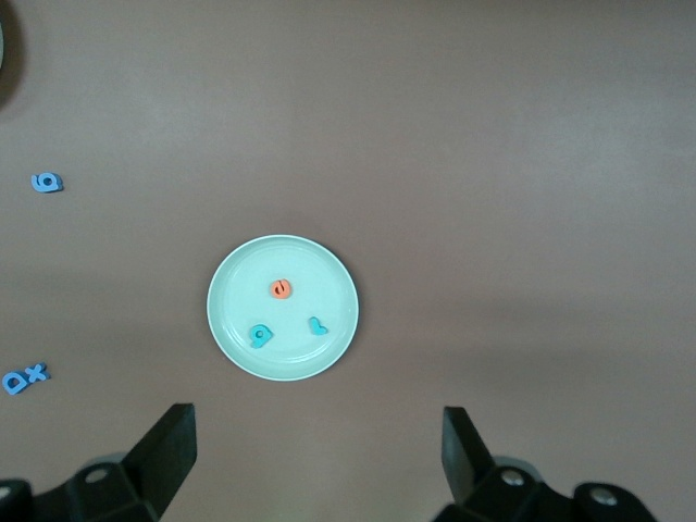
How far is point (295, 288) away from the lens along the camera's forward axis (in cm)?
56.7

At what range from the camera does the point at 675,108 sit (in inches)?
20.99

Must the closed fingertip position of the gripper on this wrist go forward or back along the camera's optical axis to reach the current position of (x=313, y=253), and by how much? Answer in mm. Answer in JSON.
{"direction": "forward", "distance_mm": 391}

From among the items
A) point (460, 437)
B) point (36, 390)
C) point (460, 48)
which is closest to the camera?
point (460, 437)

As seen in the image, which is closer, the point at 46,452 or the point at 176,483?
the point at 176,483

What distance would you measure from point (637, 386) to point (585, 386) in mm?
75

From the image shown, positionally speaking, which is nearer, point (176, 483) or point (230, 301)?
point (176, 483)

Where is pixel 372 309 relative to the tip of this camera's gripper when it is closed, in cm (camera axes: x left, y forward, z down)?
(-4.0, 41.3, 0.4)

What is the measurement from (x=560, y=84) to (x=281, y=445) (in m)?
0.620

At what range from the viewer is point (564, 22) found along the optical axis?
51.8 cm

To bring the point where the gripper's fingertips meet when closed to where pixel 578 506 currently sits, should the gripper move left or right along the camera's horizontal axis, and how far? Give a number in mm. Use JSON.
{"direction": "right", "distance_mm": 63}

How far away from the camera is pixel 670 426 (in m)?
0.604

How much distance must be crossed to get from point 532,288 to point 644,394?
0.761 feet

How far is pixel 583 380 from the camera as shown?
23.35 inches

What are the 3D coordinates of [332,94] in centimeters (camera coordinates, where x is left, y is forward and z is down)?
(2.3, 53.2, -21.4)

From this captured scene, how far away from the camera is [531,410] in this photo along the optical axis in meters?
0.600

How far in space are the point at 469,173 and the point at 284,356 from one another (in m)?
0.349

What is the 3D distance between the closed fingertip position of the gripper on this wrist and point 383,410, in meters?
0.467

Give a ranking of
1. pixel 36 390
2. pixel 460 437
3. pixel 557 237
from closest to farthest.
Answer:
pixel 460 437 < pixel 557 237 < pixel 36 390

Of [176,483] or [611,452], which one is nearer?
[176,483]

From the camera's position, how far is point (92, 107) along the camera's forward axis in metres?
0.535

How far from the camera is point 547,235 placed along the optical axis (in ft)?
1.839

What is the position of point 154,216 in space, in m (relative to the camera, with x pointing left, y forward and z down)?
(0.261, 0.558, -0.061)

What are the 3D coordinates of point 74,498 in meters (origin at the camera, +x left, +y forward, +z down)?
(0.065, 0.098, 0.056)

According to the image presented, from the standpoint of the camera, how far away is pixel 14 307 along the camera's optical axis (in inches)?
22.78

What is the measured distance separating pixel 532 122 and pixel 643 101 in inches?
5.63

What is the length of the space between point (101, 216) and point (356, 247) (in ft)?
1.123
